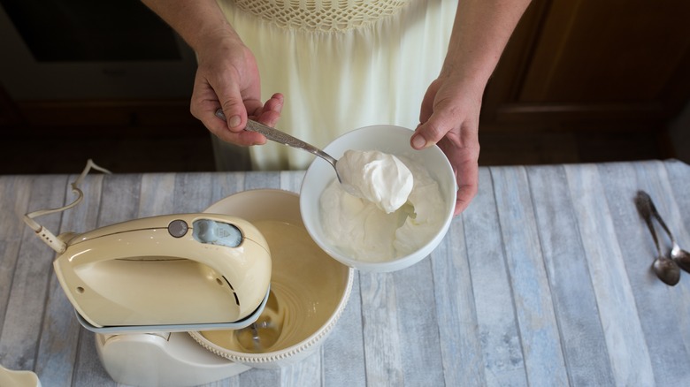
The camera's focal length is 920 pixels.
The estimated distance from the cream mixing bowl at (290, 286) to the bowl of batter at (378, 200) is 5.7 inches.
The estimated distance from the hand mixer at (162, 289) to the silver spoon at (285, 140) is 7.1 inches.
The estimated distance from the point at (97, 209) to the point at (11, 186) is 4.1 inches.
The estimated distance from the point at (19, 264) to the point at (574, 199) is 24.3 inches.
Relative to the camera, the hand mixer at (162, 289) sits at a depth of 33.2 inches.
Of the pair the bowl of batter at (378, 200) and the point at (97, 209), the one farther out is the point at (97, 209).
